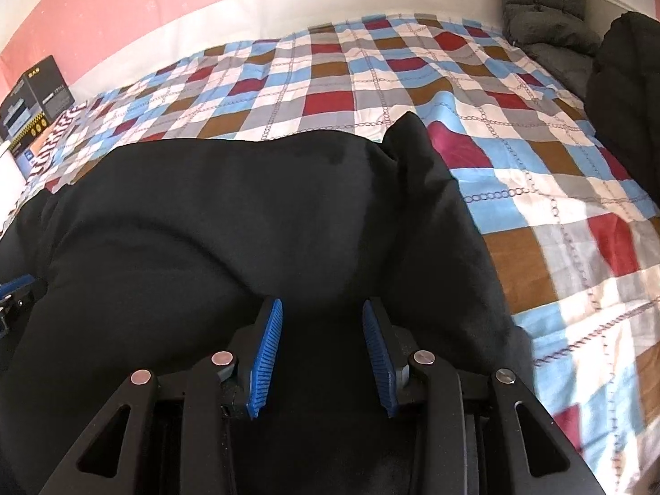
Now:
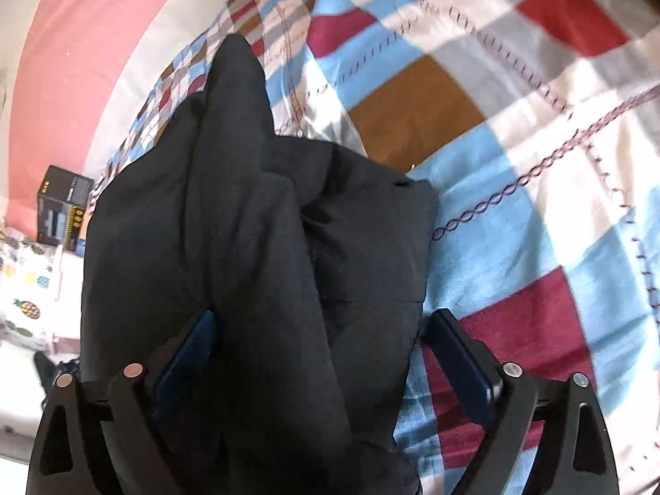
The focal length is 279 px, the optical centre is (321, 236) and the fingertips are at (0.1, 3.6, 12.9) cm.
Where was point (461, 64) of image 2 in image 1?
[550, 250]
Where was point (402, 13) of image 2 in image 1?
[512, 173]
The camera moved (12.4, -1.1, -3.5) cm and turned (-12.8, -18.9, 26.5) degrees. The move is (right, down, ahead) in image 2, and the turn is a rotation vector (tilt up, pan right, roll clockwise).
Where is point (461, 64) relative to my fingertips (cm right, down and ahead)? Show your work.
Match in image 1: (550, 250)
Lens distortion: too large to triangulate
Depth ≈ 12.6 cm
Right of the camera ≈ 8.3 cm
Down from the camera ≈ -10.3 cm
Offset = (right, down, depth) - fingertips = (8.3, -10.3, 12.6) - (0.1, 3.6, 12.9) = (8.2, -13.9, -0.3) cm
Between the fingers? no
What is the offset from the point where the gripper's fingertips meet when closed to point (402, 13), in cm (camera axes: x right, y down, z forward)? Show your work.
Match in image 1: (512, 173)
Lens distortion: too large to triangulate
Depth ≈ 16.8 cm
Right of the camera ≈ 6.8 cm
Down from the camera ≈ -18.6 cm
Offset = (right, down, depth) - fingertips = (6.8, -18.6, 16.8) - (0.1, 3.6, 12.9) = (6.7, -22.2, 3.9) cm
Between the fingers? no
